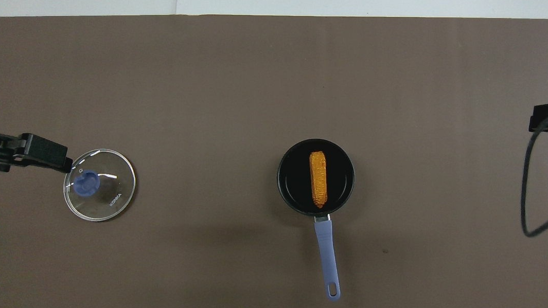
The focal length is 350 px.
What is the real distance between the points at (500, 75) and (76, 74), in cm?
109.2
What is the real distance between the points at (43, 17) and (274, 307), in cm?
96.0
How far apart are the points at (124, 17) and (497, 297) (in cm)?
117.9
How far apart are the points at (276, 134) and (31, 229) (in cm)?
62.9
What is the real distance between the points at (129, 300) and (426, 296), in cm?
69.6
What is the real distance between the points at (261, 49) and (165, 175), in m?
0.400
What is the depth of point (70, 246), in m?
0.831
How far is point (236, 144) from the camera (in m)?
0.883
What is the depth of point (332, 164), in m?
0.872
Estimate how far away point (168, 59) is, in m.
0.904
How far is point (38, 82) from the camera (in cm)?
89.7
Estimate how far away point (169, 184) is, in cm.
85.7
